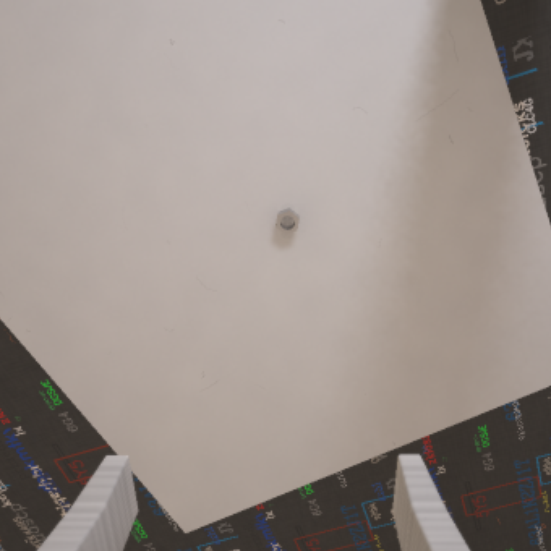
Comparing how far the spot at (93, 102) and the spot at (55, 452) are from the camera, the farther is the spot at (55, 452).
The picture puts the nut near (287, 229) at a depth of 0.324 metres.
Between the nut near (287, 229) and the spot at (55, 452), the distance is 0.300 metres.
The direct distance between the spot at (477, 161) and the spot at (133, 307) works out to 0.282 metres.
The distance from the camera to the spot at (133, 307) is 0.362 metres.
The spot at (308, 211) has a depth from the camera of 0.326 metres.
The z-distance from the camera to the spot at (533, 167) is 0.309 metres.
